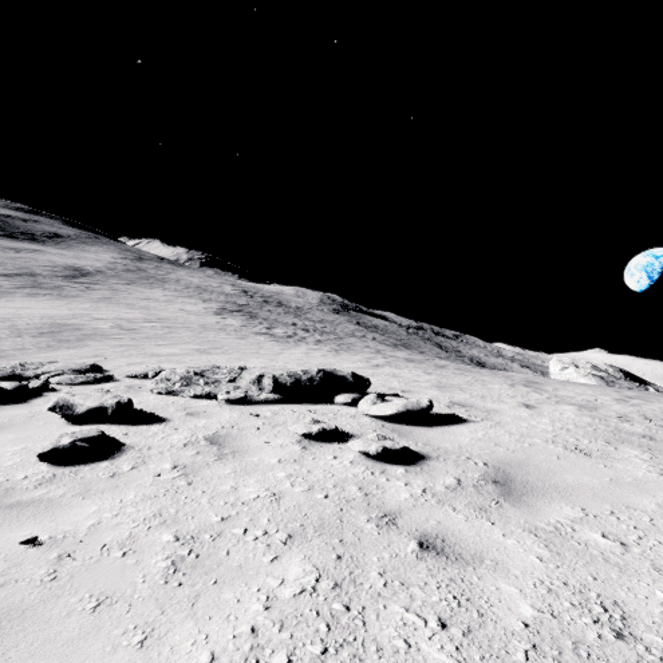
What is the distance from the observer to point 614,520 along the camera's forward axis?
3030mm

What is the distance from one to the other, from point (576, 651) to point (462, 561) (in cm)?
69

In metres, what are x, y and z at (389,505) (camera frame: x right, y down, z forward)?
(0.41, 1.29, 3.10)

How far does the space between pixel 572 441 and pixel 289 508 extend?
3.70 metres

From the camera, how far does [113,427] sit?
5.02 m

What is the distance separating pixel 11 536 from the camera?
2524 millimetres

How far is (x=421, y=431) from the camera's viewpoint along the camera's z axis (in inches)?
207

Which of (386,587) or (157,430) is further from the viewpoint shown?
(157,430)

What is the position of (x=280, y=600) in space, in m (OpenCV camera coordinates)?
(-0.25, 1.32, 1.99)

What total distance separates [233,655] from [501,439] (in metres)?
4.09

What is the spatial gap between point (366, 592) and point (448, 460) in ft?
7.68

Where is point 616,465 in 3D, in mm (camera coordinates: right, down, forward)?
(2705, 1305, 4252)

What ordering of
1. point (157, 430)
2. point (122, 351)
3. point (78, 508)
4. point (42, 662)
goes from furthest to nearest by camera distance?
1. point (122, 351)
2. point (157, 430)
3. point (78, 508)
4. point (42, 662)

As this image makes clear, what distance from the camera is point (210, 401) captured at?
680 cm

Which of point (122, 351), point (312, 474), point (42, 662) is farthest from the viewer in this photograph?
point (122, 351)

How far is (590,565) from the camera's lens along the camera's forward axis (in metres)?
2.43

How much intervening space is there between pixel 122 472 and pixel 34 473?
794 mm

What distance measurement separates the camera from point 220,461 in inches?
154

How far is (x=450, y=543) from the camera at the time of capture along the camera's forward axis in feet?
8.52

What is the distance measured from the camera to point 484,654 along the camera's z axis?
1.71 metres

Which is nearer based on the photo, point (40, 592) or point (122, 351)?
point (40, 592)

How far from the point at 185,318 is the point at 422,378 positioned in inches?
987

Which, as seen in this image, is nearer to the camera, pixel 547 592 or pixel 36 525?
pixel 547 592
